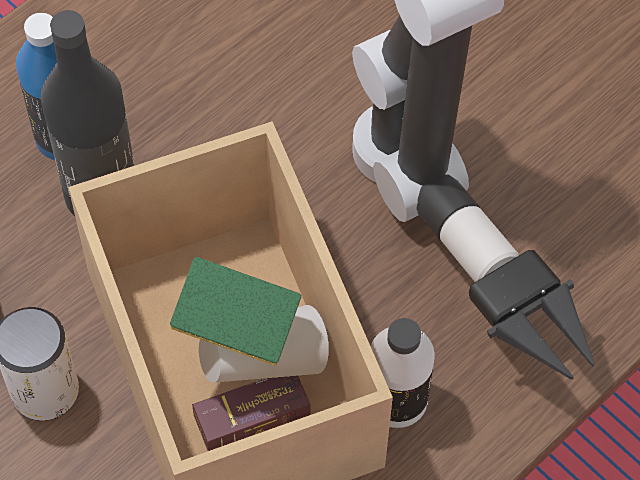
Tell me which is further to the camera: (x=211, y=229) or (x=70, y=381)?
(x=211, y=229)

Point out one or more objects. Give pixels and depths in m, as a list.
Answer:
- sponge [235,311]: 1.635 m
- box [250,410]: 1.713 m

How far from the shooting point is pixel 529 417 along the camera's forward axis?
174.7 cm

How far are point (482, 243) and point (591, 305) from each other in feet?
0.502

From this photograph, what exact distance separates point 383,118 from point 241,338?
29.3 centimetres

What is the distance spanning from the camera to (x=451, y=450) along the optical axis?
1.730 m

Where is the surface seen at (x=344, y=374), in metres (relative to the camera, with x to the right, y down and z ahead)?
(0.023, 0.127, 1.711)

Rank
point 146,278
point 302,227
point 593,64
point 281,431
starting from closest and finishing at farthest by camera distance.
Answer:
point 281,431
point 302,227
point 146,278
point 593,64

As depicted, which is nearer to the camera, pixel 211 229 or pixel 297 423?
pixel 297 423

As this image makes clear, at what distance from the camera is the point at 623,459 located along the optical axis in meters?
2.616

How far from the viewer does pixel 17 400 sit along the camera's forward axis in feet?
5.606

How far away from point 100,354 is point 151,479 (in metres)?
0.141

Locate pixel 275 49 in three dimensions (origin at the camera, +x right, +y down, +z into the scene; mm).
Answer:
(-48, -204, 1943)

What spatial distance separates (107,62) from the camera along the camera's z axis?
1934 mm

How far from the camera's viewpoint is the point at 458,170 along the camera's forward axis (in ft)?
5.858

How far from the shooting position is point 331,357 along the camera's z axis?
1.751 m

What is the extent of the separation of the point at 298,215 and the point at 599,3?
19.77 inches

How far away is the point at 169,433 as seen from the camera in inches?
61.19
